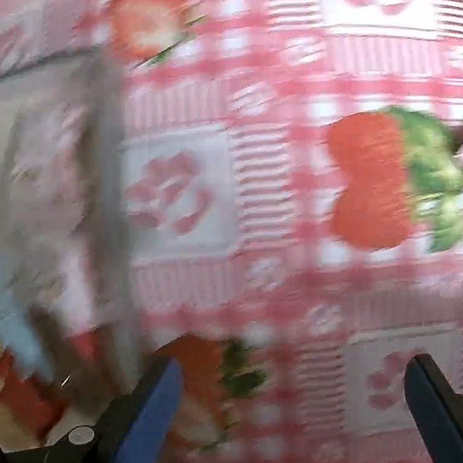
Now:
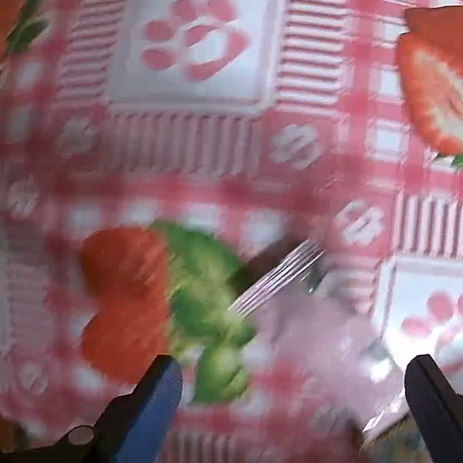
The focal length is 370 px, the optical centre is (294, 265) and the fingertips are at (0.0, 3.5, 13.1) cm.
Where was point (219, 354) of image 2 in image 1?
[447, 202]
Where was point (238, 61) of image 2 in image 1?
[414, 4]
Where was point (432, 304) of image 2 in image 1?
out of view
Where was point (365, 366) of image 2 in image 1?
out of view
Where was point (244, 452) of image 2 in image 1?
out of view
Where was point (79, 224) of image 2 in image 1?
[319, 114]
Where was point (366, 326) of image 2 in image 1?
out of view
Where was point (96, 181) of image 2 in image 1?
[330, 81]
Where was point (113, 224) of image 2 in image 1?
[352, 112]
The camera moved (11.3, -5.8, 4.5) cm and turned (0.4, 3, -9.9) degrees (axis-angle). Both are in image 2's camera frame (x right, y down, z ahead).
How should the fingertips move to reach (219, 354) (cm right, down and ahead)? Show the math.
In image 1: (447, 202)
Lens distortion: large, but it mostly cancels out here
Corrected for the turn = (447, 202) rotated by (-0.4, -3, 9.9) degrees = (433, 231)
Disparity in x = 433 - 219 = 214 px
Pixels from centre = 433 - 294 = 139 px
Depth = (focal length * move right - pixels from centre * move ahead) / disparity = (370 * 11.3 - 139 * 4.5) / 214 = (4181 - 625.5) / 214 = 3555.5 / 214 = 16.6 cm
Right of the camera ~ -3.5 cm
Down from the camera ~ 4.2 cm
From the fingertips = (right, down, depth) - fingertips = (-3.5, 4.2, 16.6) - (0.0, 3.5, 13.1) = (-3.5, 0.7, 3.5) cm
Between the fingers? no
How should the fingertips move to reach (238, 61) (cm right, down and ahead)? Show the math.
In image 1: (414, 4)
Lens distortion: too large to triangulate
Depth ~ 13.6 cm
Right of the camera ~ -2.3 cm
Down from the camera ~ -8.5 cm
From the fingertips = (right, down, depth) - fingertips = (-2.3, -8.5, 13.6) - (0.0, 3.5, 13.1) = (-2.3, -12.0, 0.5) cm
Between the fingers? no
